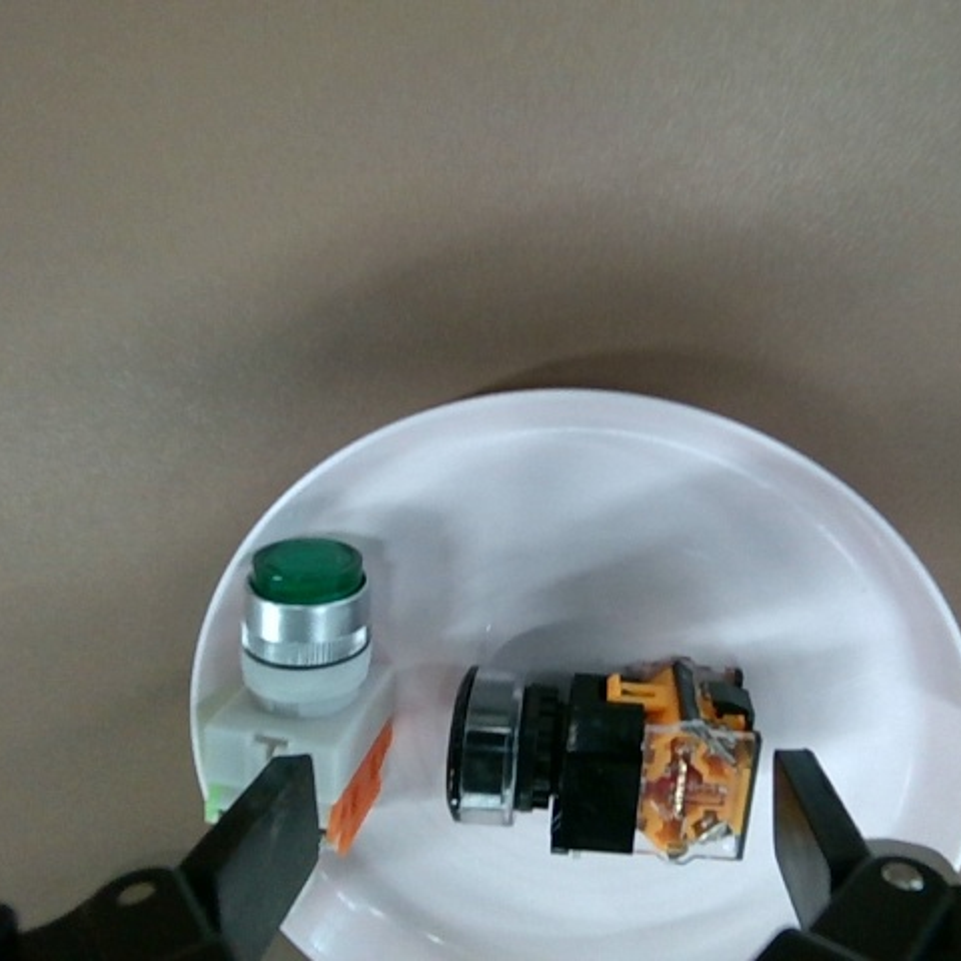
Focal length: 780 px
[INFO] lateral gap from the jaws to the green switch: Left by 5 centimeters.
[INFO] forward reach from fingertips to the green switch: 1 centimeter.
